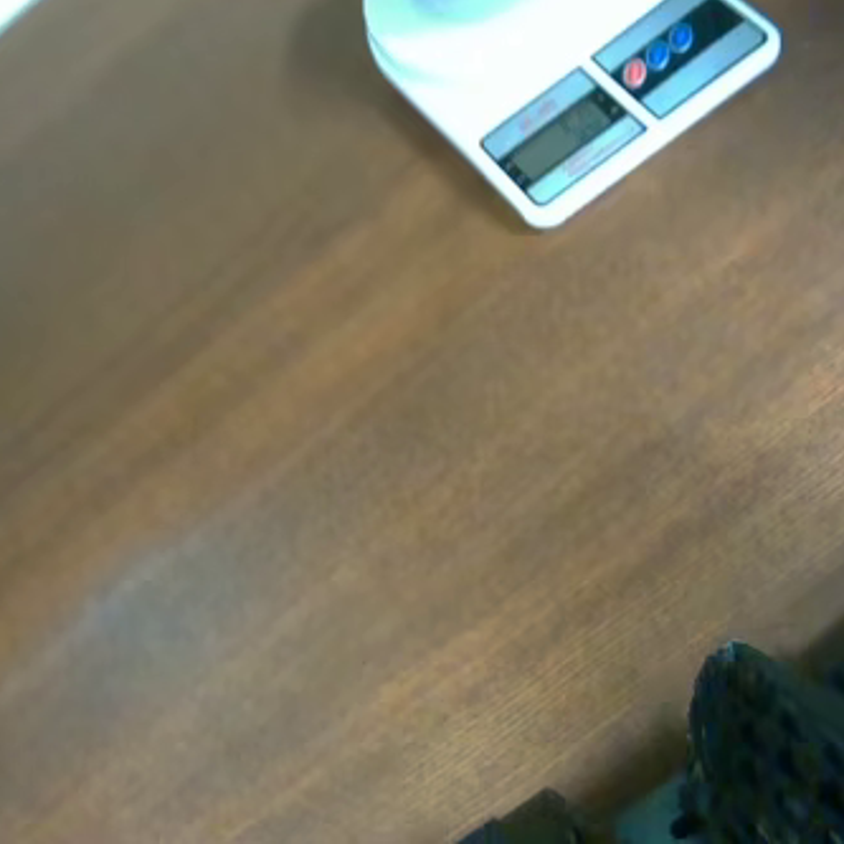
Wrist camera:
L/R of the scale at (561, 84) w.r.t. gripper	Right
Own-frame vertical TCP shift toward the scale at (561, 84)	Up
the scale at (561, 84) approach depth from the fingertips	39.3 cm
